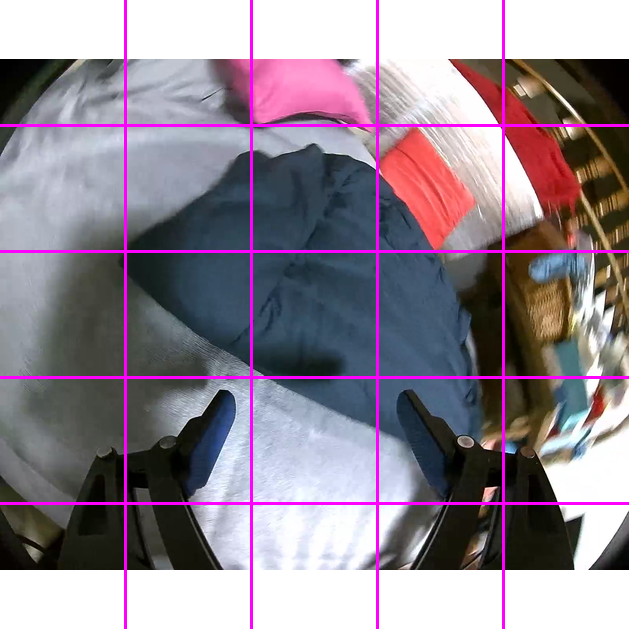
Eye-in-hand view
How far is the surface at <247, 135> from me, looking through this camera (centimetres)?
Approx. 23.4cm

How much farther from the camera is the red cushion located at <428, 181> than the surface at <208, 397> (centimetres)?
Approx. 54.5cm

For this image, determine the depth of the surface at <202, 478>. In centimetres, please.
Approx. 6.3cm

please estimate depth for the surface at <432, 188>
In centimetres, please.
Approx. 67.4cm

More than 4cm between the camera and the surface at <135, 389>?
Yes

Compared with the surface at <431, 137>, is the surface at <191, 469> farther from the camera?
No

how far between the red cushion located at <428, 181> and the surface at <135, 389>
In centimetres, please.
Approx. 93.2cm

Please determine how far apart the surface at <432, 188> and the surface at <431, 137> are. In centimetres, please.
Approx. 24.0cm

